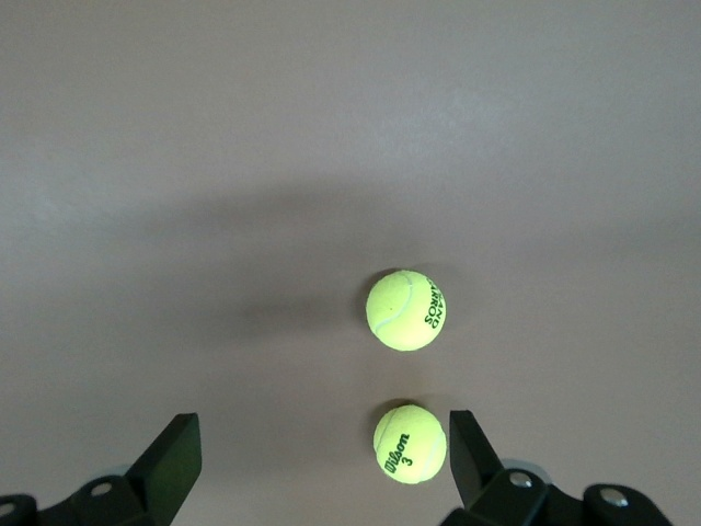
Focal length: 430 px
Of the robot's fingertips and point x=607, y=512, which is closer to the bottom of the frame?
Point x=607, y=512 is nearer the bottom of the frame than the robot's fingertips.

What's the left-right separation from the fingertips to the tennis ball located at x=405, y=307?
For the tennis ball located at x=405, y=307: 2.1 in to the right.

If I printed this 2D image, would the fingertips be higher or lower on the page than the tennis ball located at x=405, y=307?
In the 2D image, the fingertips appear lower than the tennis ball located at x=405, y=307.

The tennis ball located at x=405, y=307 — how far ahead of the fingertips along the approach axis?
Roughly 6.9 in ahead of the tips.

